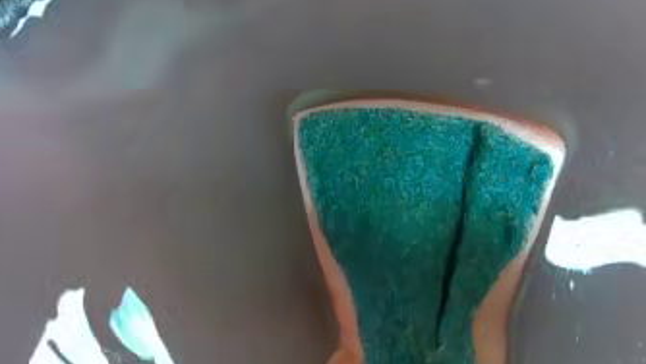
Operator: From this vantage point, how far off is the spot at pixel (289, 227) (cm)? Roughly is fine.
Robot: 14 cm.
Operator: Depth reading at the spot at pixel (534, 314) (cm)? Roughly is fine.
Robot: 13 cm.
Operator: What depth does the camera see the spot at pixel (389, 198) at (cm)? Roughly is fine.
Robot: 11 cm.
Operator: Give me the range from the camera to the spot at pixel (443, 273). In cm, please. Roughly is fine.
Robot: 11 cm.
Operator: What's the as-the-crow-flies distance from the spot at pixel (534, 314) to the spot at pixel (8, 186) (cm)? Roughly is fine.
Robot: 11 cm.
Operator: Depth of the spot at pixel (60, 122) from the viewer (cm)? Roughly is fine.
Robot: 14 cm.
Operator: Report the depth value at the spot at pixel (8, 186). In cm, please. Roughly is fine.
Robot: 14 cm.
